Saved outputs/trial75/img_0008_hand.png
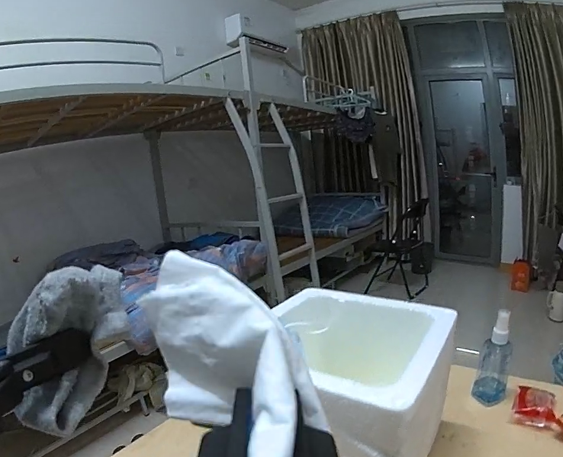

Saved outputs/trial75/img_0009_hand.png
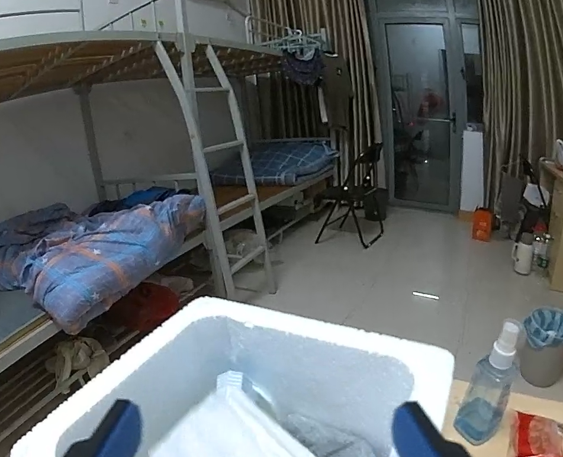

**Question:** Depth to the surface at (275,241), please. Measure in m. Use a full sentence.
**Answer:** The depth of the surface at (275,241) is 2.92 metres.

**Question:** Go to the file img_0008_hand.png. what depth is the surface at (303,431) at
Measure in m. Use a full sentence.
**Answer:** The camera sees the surface at (303,431) at a depth of 0.08 metres.

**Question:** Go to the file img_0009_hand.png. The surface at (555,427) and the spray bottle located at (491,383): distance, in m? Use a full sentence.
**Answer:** The vector from the surface at (555,427) to the spray bottle located at (491,383) has a length of 0.10 metres.

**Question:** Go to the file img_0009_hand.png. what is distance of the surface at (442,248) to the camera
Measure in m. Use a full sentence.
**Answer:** The depth of the surface at (442,248) is 2.58 metres.

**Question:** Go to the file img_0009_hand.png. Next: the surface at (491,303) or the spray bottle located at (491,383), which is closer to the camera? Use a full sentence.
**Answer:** Looking at the surface at (491,303) and the spray bottle located at (491,383), the camera sits closer to the spray bottle located at (491,383).

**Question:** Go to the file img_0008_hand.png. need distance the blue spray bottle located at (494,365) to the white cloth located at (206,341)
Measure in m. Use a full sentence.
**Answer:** The blue spray bottle located at (494,365) and the white cloth located at (206,341) sit about 0.42 metres from each other.

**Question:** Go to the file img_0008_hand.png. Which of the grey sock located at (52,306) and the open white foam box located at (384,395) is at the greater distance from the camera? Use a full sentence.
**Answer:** When the grey sock located at (52,306) and the open white foam box located at (384,395) are compared by camera distance, the farther is the open white foam box.

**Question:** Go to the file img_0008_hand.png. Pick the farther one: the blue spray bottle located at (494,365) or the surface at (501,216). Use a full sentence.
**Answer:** Checking the blue spray bottle located at (494,365) against the surface at (501,216), the farther from the camera turns out to be the surface at (501,216).

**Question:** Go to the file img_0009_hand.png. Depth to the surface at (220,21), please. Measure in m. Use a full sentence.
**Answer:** From where the picture was taken, the surface at (220,21) is about 3.20 metres away.

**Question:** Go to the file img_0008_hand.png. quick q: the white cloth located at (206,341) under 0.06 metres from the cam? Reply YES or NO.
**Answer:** NO

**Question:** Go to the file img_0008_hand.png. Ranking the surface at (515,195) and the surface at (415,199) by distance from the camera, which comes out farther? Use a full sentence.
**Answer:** For the surface at (515,195) versus the surface at (415,199), the deeper object is the surface at (415,199).

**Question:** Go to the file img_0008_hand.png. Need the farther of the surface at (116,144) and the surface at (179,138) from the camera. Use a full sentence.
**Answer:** As for the surface at (116,144) and the surface at (179,138), the farther away is the surface at (179,138).

